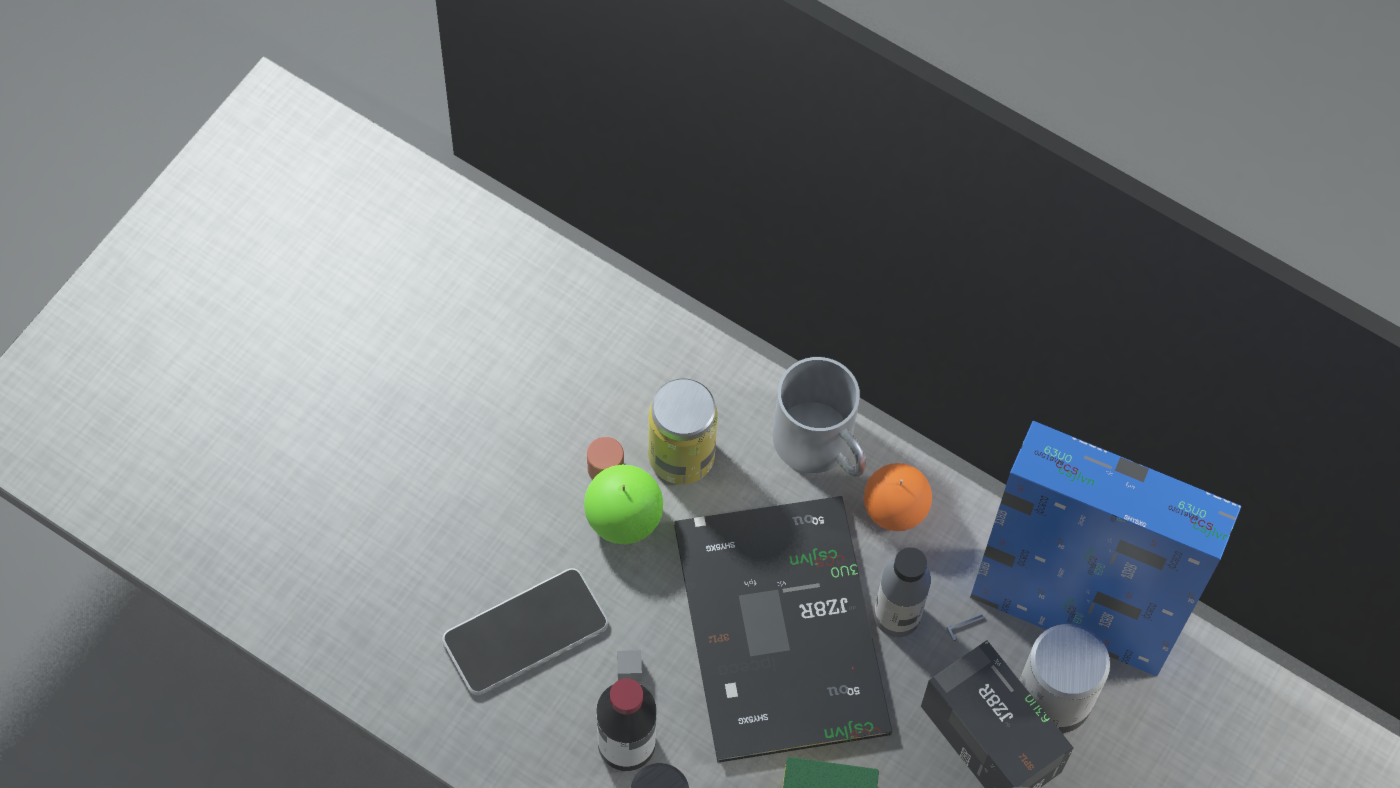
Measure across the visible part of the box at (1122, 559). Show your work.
True size ≈ 19.5 cm
Endpoints: (998, 509), (1202, 592)
Apparent size = √((1202 − 998)² + (592 − 509)²) = 220 px
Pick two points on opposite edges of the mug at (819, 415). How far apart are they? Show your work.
True size ≈ 11.6 cm
Endpoints: (819, 357), (819, 472)
Apparent size = 472 − 357 = 115 px
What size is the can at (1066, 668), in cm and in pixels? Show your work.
True size ≈ 8.7 cm
Endpoints: (1045, 712), (1086, 629)
Apparent size = √((1086 − 1045)² + (712 − 629)²) = 93 px
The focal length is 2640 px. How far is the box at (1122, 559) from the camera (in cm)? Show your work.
Depth = focal length × true size / apparent size = 2640 × 19.5 / 220 = 234.0 cm
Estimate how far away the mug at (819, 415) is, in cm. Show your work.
Depth = focal length × true size / apparent size = 2640 × 11.6 / 115 = 266.3 cm
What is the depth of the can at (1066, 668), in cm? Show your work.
Depth = focal length × true size / apparent size = 2640 × 8.7 / 93 = 247.0 cm
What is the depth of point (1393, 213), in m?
3.517
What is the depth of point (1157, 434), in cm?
299.7
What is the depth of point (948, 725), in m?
2.492
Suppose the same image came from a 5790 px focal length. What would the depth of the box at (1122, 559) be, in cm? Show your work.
Depth = focal length × true size / apparent size = 5790 × 19.5 / 220 = 513.2 cm
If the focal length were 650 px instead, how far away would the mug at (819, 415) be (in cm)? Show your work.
Depth = focal length × true size / apparent size = 650 × 11.6 / 115 = 65.6 cm
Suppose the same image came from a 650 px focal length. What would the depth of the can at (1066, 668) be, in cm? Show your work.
Depth = focal length × true size / apparent size = 650 × 8.7 / 93 = 60.8 cm
